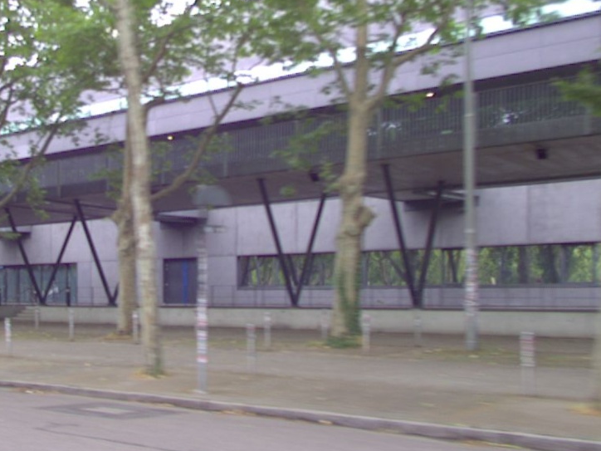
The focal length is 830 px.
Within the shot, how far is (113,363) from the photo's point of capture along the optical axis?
17930 mm

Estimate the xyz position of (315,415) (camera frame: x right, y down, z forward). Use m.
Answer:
(0.17, 2.43, 10.98)

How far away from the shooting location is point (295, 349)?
20.8m

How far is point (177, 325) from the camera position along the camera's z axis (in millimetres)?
31310

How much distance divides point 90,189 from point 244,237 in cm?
1233

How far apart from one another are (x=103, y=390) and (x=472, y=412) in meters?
5.88

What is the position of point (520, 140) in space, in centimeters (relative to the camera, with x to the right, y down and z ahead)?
(604, -228, 2522)

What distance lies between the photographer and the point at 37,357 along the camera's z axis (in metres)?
19.4

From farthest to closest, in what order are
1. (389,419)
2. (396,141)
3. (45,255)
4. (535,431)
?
(45,255) > (396,141) > (389,419) > (535,431)

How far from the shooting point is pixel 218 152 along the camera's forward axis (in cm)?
2740

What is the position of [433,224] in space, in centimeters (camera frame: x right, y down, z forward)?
(474, 0, 3194)

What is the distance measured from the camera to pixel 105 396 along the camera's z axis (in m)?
13.0

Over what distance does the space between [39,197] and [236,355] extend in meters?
15.8

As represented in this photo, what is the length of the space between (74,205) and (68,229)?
15.5 meters

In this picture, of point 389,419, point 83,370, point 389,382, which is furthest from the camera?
point 83,370

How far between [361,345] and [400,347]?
6.32ft

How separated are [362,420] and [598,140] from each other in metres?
17.1

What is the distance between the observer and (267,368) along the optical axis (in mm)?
16760

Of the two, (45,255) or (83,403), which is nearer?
(83,403)

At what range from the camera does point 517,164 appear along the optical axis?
29.1 meters

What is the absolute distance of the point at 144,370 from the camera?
53.2 feet

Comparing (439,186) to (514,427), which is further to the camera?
(439,186)

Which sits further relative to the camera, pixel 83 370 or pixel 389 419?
pixel 83 370
